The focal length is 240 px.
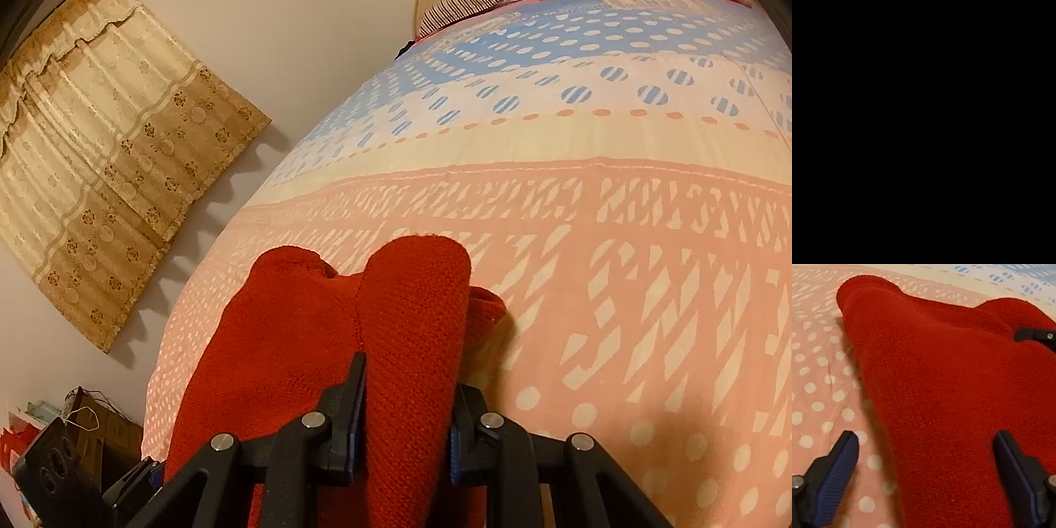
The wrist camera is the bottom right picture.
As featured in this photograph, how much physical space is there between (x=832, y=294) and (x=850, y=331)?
0.144 m

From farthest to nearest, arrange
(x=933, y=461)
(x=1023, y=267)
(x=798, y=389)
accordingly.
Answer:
(x=1023, y=267), (x=798, y=389), (x=933, y=461)

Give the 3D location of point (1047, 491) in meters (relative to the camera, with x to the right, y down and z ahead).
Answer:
(0.042, 0.034, 0.070)

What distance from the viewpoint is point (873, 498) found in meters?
0.129

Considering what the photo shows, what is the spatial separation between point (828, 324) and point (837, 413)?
0.114 meters

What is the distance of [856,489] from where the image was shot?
0.131 metres

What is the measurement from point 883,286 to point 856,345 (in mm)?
83

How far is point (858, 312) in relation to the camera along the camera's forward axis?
0.167 m

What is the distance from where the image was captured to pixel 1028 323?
0.688 ft

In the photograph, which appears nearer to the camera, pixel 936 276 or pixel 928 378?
pixel 928 378

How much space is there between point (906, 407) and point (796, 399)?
0.097 meters

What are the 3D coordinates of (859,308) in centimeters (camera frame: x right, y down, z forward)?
(-5.0, -6.7, 16.9)

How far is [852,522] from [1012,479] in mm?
90

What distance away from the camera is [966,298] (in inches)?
12.88

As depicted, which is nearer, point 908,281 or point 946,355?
point 946,355

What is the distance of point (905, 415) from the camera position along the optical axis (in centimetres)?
11.1

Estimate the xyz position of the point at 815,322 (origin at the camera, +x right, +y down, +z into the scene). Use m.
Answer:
(-0.115, -0.076, 0.223)

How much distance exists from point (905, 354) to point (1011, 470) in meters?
0.082

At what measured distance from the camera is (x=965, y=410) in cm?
11.2

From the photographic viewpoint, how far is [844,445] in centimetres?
10.2

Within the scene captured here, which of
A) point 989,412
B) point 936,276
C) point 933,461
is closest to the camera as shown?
point 933,461

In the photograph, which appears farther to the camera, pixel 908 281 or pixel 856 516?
pixel 908 281

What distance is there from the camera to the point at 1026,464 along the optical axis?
0.273 feet
